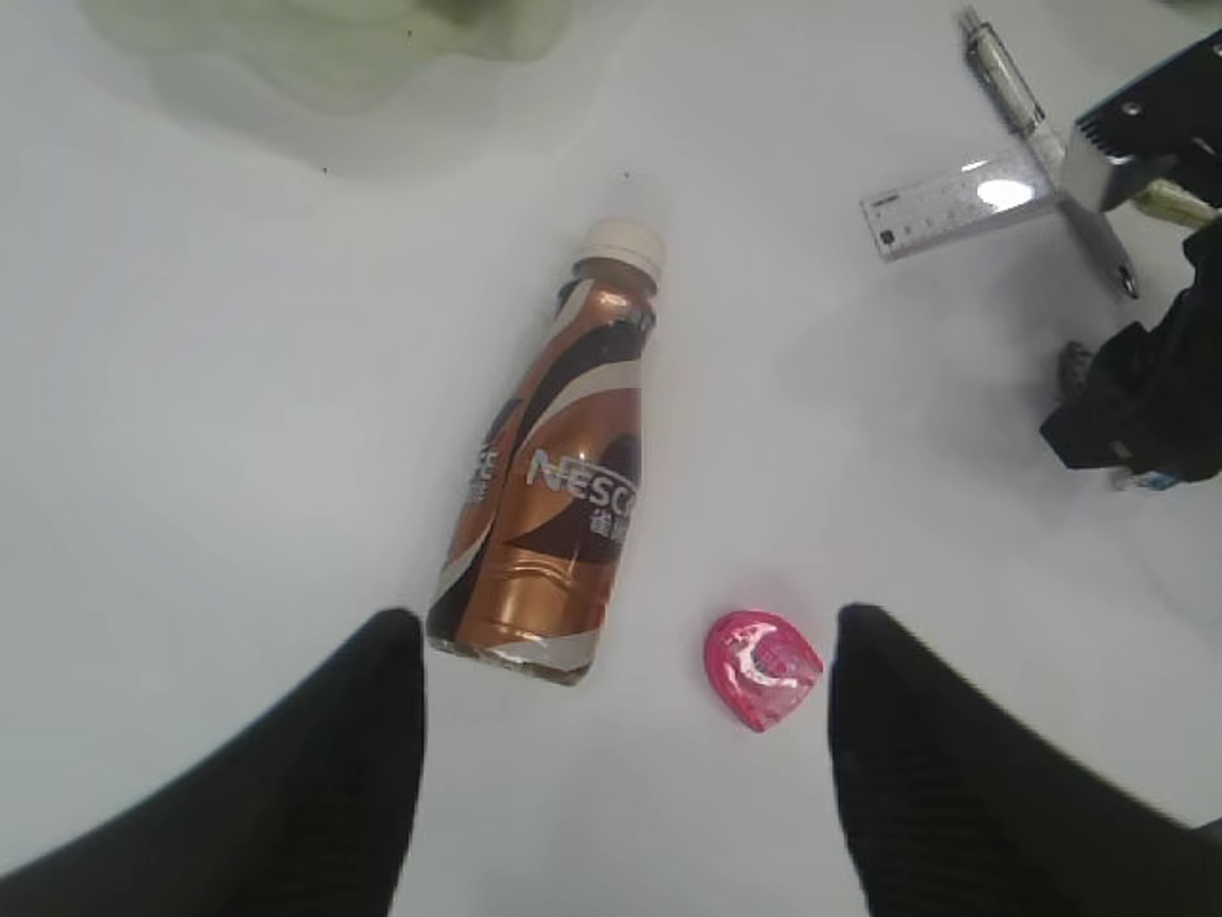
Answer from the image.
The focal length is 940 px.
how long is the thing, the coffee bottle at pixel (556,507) Best guess, 16.2 cm.
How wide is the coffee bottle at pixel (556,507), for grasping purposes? I'd estimate 5.2 cm.
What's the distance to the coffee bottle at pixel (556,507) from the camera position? Depth: 30.0 cm.
